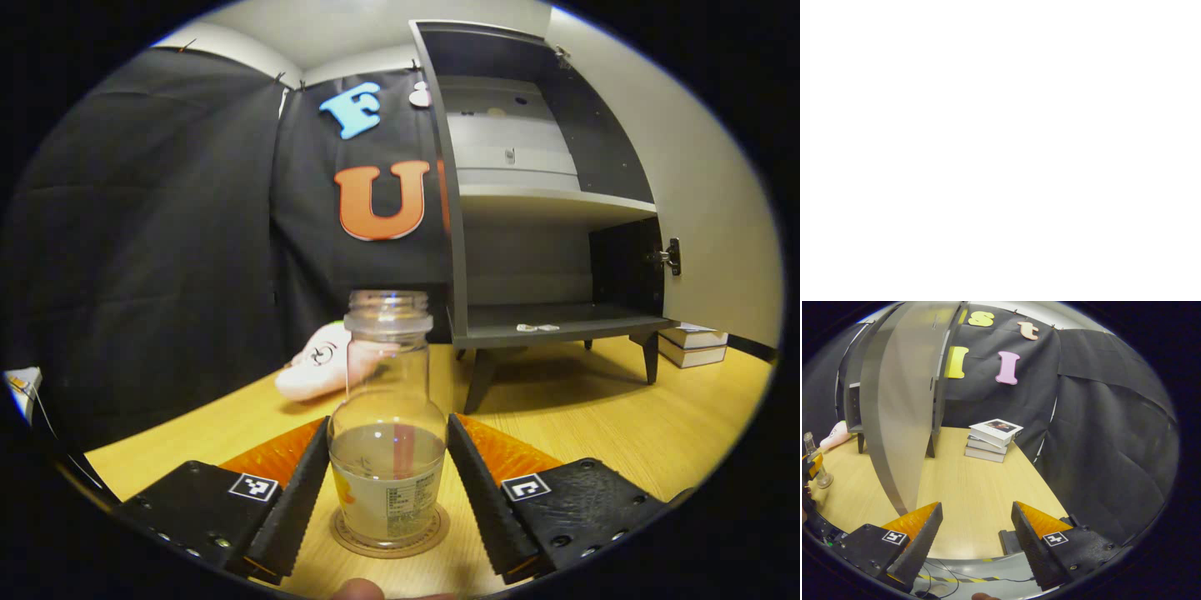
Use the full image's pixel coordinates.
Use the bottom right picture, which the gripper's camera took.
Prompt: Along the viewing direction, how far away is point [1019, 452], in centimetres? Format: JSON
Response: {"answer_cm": 64.0}

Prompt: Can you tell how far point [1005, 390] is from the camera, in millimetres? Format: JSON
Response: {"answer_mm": 799}

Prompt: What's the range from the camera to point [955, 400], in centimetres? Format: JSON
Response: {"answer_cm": 71.4}

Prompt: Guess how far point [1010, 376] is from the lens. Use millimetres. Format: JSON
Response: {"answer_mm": 757}

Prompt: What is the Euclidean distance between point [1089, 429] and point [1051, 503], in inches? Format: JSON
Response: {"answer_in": 25.4}

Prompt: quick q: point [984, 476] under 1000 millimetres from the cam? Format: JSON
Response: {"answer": true}

